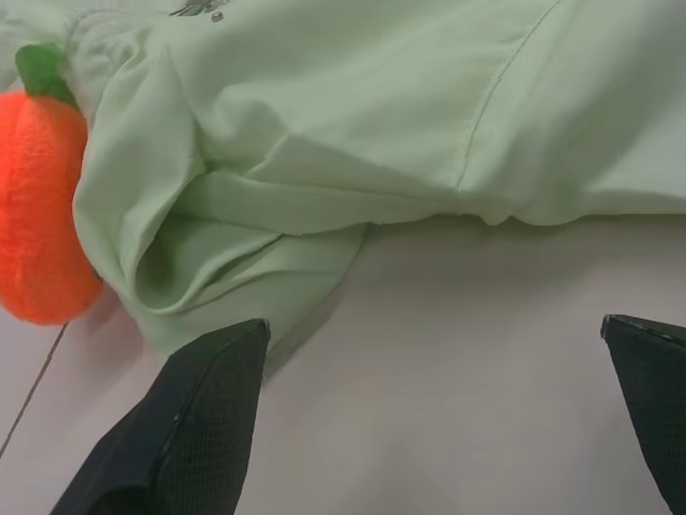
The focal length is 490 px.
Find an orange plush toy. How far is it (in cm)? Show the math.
Position in the image: (40, 275)
Edge pixels: (42, 46), (42, 324)
Size in pixels = 324 − 46 = 278 px
True size ≈ 9.5 cm
Depth = focal length × true size ÷ size in pixels = 490 × 9.5 ÷ 278 = 16.7 cm
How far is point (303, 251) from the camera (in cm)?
15.3
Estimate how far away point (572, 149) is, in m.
0.117
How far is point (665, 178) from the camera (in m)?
0.121
